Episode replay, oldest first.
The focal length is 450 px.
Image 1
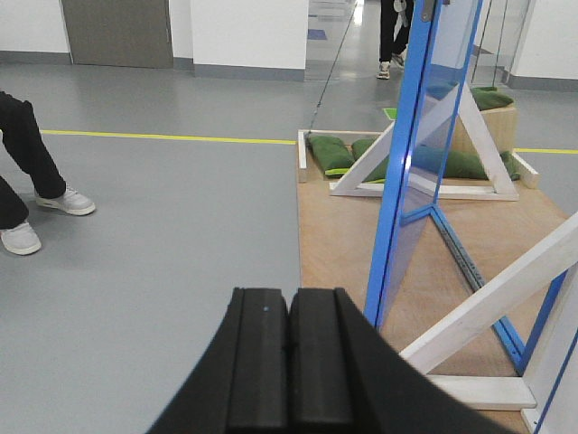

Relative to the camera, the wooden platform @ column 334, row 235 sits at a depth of 6.0 ft.
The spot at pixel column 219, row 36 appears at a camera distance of 12.7 ft.
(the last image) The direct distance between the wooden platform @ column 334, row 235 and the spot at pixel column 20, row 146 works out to 4.0 ft.
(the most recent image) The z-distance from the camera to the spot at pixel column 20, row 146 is 5.4 ft.
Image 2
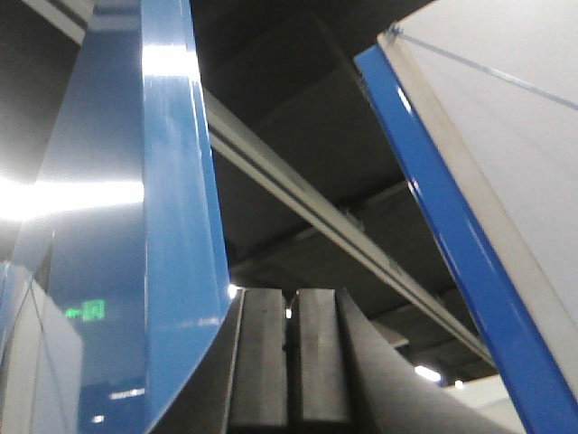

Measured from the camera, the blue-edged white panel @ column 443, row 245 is 1.8 ft away.
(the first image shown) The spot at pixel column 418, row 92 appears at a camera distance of 3.0 ft.
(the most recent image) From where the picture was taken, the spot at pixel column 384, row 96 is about 2.2 ft away.
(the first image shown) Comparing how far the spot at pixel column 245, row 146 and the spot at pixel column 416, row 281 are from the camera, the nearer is the spot at pixel column 416, row 281.
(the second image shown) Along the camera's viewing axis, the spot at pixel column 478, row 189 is 1.8 ft out.
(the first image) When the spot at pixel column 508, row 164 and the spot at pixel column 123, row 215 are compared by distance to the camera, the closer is the spot at pixel column 123, row 215.
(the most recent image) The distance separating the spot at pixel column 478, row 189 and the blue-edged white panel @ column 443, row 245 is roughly 0.3 ft.
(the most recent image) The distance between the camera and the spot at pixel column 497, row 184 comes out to 1.8 ft.
